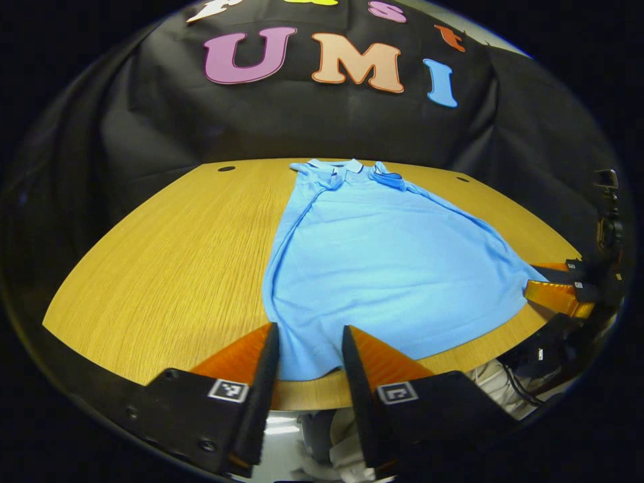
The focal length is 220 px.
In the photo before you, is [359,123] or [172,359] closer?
[172,359]

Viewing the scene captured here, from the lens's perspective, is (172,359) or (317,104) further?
(317,104)

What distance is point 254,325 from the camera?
0.155m

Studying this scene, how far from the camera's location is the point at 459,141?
2.238ft

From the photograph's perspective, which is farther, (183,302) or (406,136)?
(406,136)

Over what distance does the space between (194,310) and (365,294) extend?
6.20 inches

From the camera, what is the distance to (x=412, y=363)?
87 millimetres

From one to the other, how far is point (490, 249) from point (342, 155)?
0.614 m

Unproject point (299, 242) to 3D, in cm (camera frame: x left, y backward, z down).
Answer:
(2.6, -25.1, 0.1)

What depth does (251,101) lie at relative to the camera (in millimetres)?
536

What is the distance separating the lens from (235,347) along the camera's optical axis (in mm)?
104

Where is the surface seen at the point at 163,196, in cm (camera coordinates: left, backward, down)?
(36.4, -38.7, -12.1)

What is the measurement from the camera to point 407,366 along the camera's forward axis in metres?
0.085

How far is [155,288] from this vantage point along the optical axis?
0.171 metres

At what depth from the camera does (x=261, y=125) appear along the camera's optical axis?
59.8 cm

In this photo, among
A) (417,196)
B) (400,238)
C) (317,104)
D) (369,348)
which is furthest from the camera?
(317,104)

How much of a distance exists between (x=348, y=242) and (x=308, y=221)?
73mm

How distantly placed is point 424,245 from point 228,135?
0.699m

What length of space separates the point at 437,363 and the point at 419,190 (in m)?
0.376

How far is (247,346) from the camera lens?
0.350 feet

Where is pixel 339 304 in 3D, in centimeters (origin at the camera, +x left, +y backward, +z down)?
(-1.6, -17.8, 6.1)

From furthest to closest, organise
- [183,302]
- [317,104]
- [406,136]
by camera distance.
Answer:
[406,136]
[317,104]
[183,302]

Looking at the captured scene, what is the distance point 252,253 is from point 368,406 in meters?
0.208
